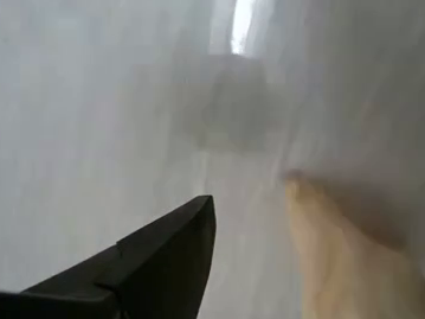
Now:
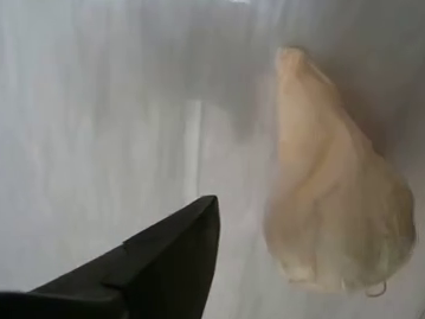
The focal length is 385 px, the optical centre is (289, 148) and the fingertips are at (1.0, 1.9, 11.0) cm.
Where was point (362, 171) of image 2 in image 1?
[362, 262]
